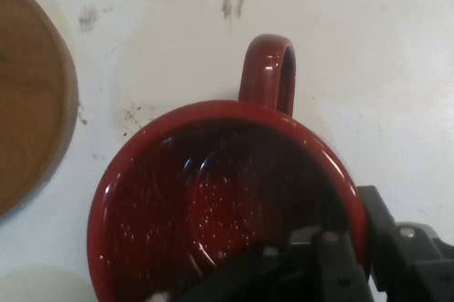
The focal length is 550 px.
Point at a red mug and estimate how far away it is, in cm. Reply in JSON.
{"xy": [218, 177], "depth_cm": 23.2}
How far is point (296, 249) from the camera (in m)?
0.14
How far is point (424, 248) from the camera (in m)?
0.13
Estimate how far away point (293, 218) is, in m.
0.23
